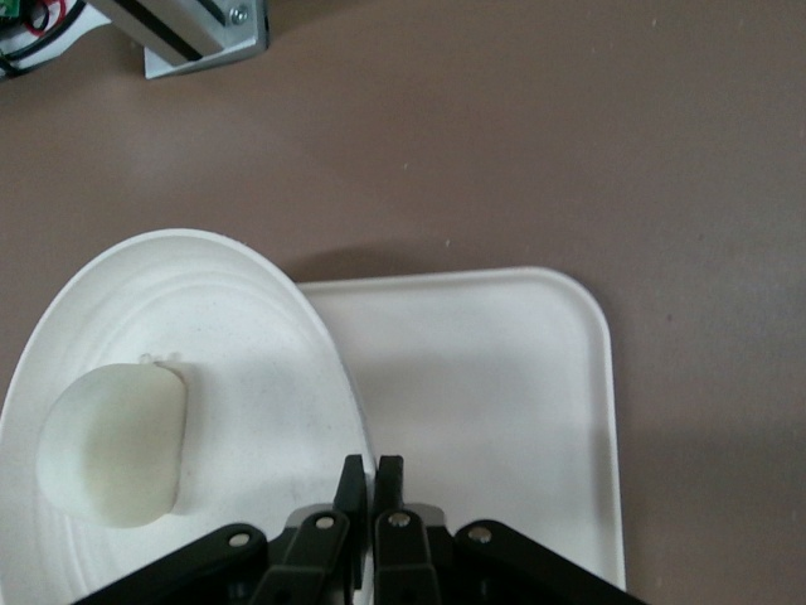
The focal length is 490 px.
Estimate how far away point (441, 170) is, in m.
0.25
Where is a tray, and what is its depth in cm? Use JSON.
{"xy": [504, 403], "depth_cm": 22.4}
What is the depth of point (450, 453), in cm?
22.8
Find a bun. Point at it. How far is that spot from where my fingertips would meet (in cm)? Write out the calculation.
Where the fingertips would meet: at (374, 482), depth ≈ 16.4 cm
Bun: at (113, 443), depth ≈ 17.7 cm
Forward = object depth − fingertip depth = 17.7 − 16.4 = 1.3 cm
Right of the fingertips ≈ -9.6 cm
Down from the fingertips ≈ -0.9 cm
Total distance = √(forward² + right² + down²) = √(1.3² + (-9.6)² + (-0.9)²) = 9.7 cm
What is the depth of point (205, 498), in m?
0.20
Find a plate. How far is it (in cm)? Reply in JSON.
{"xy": [228, 328], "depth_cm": 19.5}
